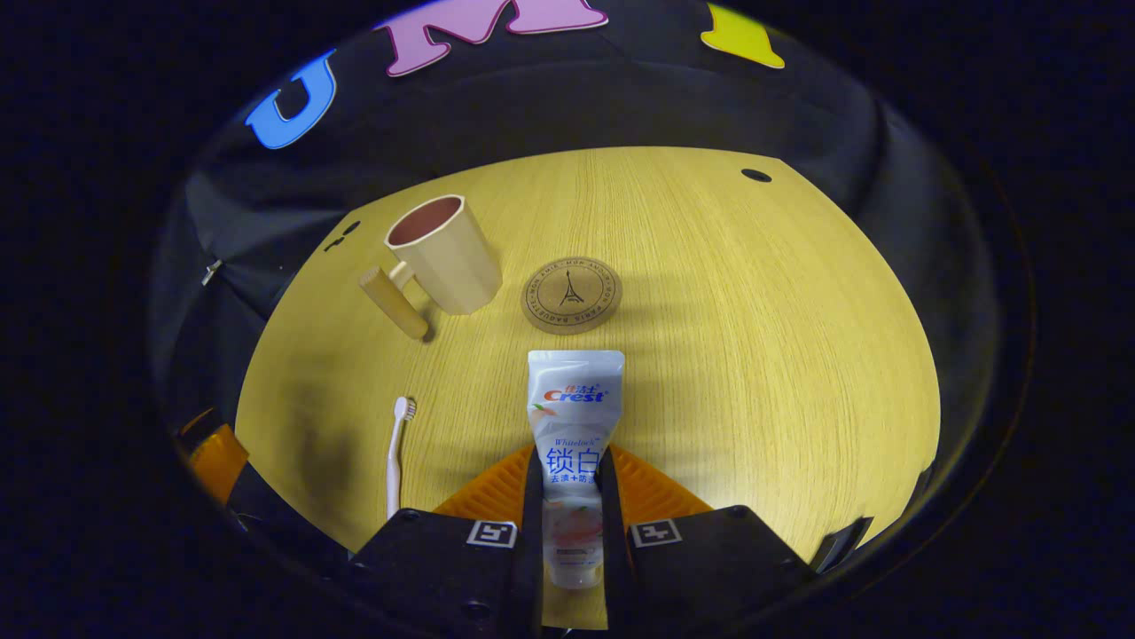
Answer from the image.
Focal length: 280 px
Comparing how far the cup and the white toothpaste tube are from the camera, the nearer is the white toothpaste tube.
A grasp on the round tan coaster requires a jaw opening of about 90mm.
